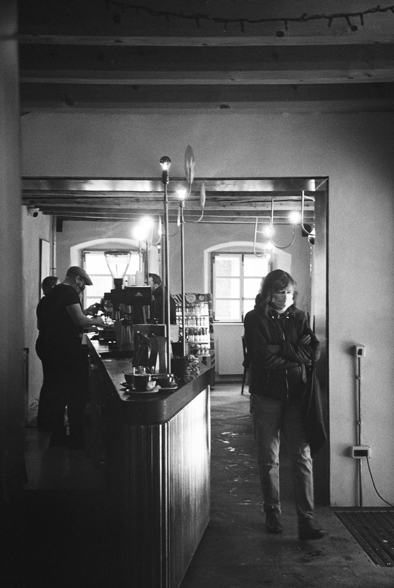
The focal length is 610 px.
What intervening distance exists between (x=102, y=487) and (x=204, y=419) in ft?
2.46

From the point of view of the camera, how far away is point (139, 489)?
2444 millimetres

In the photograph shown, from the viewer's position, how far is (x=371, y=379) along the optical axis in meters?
4.39

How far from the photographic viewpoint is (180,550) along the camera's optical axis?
2.84 metres

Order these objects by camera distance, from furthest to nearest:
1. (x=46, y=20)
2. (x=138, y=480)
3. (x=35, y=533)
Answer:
(x=35, y=533)
(x=46, y=20)
(x=138, y=480)

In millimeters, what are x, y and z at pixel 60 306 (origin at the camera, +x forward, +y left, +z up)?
(5703, 1285, -117)

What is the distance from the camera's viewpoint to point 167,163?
3827mm

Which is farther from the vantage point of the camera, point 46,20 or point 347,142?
point 347,142

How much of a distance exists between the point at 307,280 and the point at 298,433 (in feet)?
26.9

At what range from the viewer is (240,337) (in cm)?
1136

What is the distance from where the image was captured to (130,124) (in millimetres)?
4385

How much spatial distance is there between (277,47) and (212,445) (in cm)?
407

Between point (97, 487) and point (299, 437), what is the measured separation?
1605mm

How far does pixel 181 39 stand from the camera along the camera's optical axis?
10.0 ft

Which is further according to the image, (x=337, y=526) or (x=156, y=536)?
(x=337, y=526)

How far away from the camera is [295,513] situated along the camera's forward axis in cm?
420

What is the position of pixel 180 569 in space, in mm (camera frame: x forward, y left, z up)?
(2855, 79, -1298)

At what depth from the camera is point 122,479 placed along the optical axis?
2.50 meters

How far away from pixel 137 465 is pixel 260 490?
2.59 m

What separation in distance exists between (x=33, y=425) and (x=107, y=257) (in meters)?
2.18

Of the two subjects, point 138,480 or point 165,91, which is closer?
point 138,480

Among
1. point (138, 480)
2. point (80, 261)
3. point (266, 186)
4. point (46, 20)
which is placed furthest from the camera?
point (80, 261)

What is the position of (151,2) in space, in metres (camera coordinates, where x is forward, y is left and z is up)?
(2.92, 0.22, 1.40)
